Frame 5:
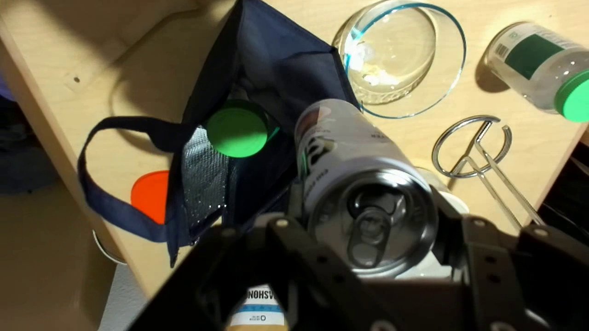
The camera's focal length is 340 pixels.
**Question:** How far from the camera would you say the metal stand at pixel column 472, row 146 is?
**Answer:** I'd estimate 60.8 centimeters.

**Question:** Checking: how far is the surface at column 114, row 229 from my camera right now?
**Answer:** It's roughly 69.0 centimeters from the lens.

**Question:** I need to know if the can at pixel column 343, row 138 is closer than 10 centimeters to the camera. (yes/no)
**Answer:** No

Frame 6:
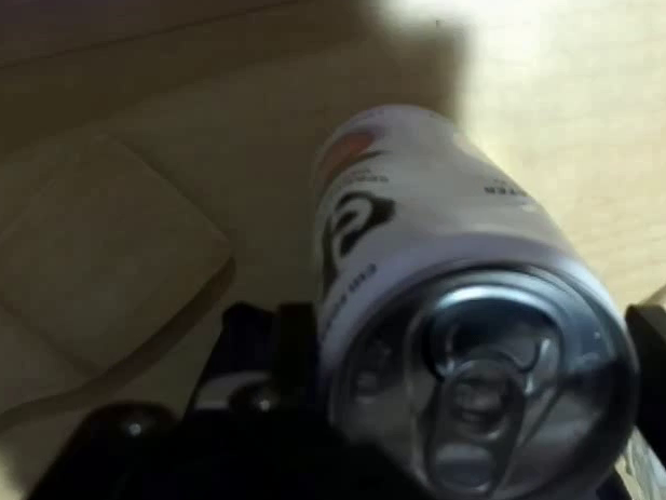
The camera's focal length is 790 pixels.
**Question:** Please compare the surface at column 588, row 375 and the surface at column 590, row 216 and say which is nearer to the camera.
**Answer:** The surface at column 588, row 375.

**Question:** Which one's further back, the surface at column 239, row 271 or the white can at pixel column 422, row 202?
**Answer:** The farther one is the surface at column 239, row 271.

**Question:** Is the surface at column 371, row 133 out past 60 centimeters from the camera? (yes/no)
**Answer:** No

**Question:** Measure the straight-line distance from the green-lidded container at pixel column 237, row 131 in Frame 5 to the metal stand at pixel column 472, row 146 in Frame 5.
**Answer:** Best guess: 46.9 centimeters.

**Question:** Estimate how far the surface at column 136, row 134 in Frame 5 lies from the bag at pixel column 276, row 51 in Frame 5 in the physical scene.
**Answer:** Straight line: 29.3 centimeters.

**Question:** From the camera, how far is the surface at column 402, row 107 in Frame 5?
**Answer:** 54.2 centimeters, roughly.

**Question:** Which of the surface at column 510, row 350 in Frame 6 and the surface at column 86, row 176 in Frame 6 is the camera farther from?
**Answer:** That would be the surface at column 86, row 176 in Frame 6.

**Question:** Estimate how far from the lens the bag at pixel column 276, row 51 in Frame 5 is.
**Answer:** Approximately 39.7 centimeters.

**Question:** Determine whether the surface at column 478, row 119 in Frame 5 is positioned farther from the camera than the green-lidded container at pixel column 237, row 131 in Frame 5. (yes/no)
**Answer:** Yes

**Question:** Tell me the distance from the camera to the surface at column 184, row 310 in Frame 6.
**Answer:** Somewhere near 28.4 centimeters.

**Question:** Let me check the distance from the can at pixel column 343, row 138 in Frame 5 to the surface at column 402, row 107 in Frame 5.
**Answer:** roughly 40.6 centimeters

